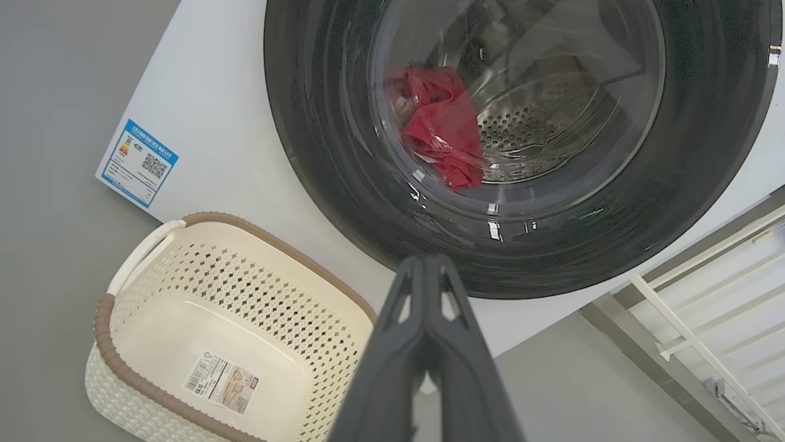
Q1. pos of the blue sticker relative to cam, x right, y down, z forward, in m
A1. [-0.332, -0.039, 0.446]

